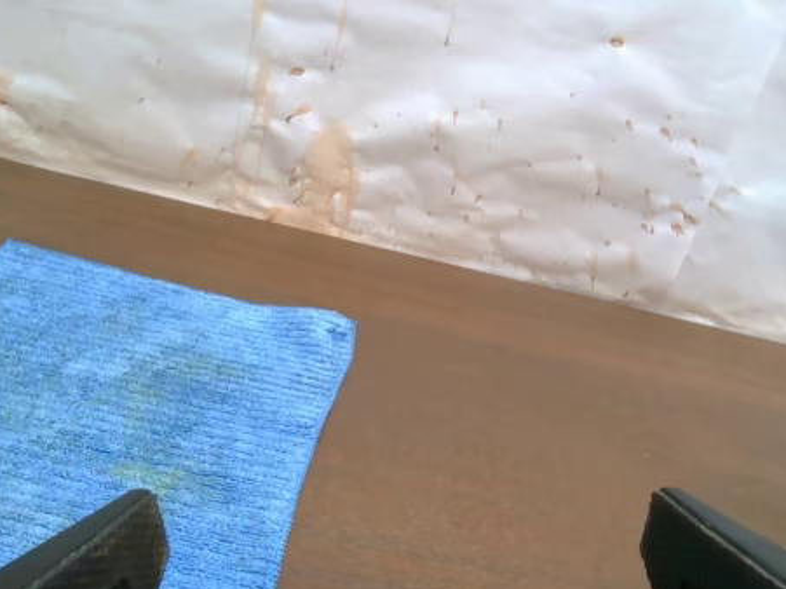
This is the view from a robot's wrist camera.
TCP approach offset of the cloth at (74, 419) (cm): 17.5
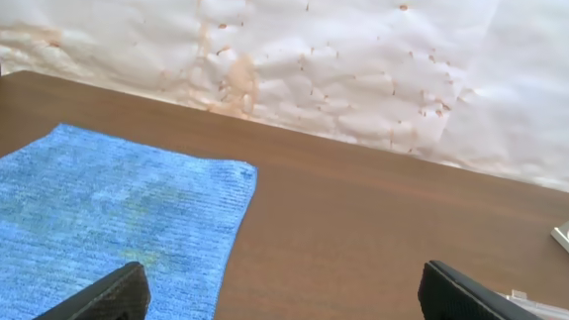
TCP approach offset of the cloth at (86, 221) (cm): 17.6
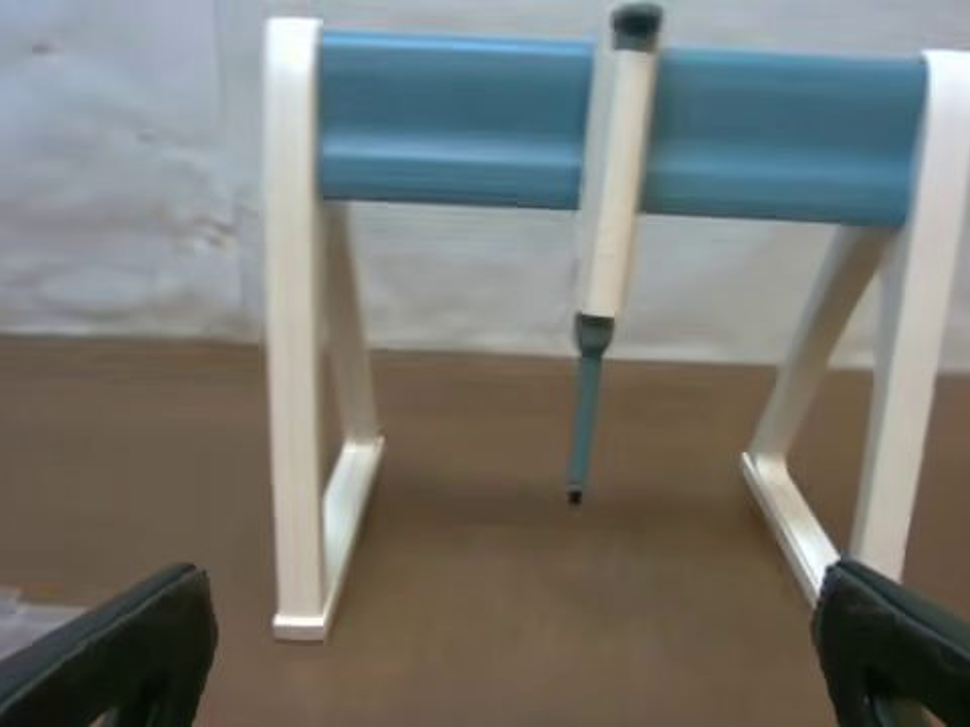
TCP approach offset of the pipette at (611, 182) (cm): 20.6
